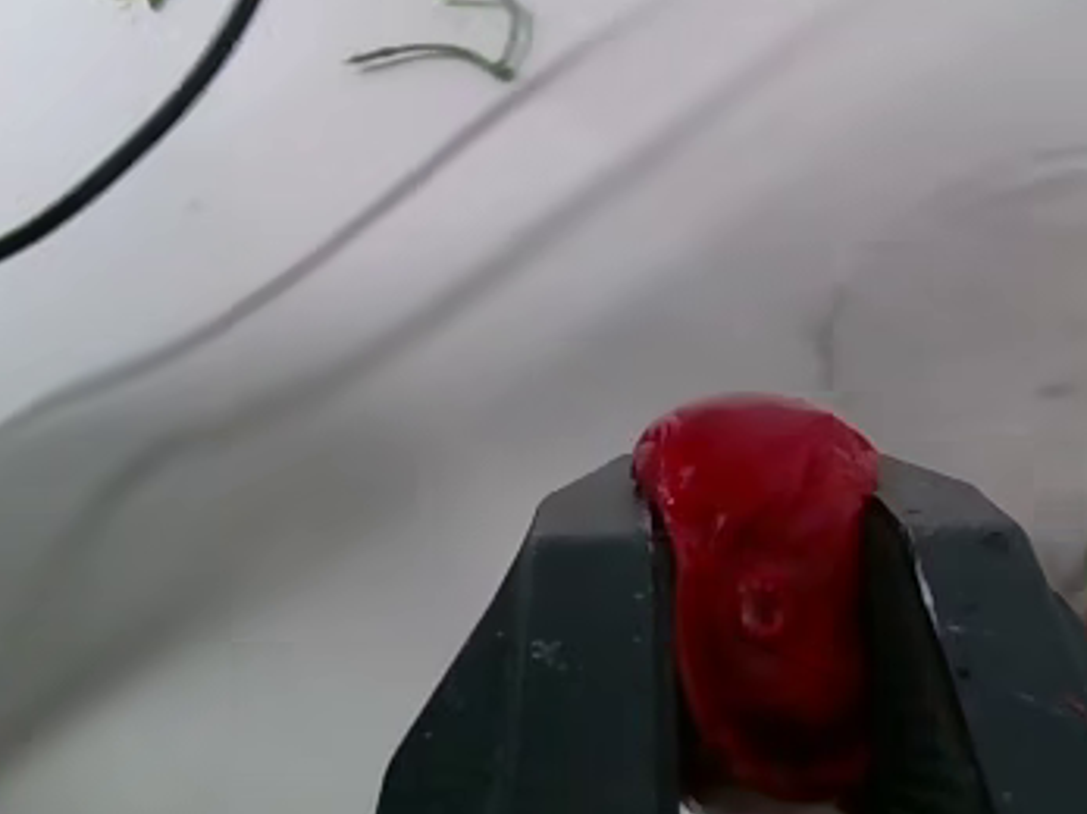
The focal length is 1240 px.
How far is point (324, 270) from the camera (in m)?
0.313
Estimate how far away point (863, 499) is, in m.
0.081
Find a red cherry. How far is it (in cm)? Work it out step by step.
Pixel: (756, 596)
Endpoints: (756, 399), (756, 793)
Span in pixels = 793 - 399 = 394 px
Physical span: about 2.6 cm
Depth = focal length * physical span / span in pixels = 1240 * 2.6 / 394 = 8.2 cm
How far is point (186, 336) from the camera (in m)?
0.318
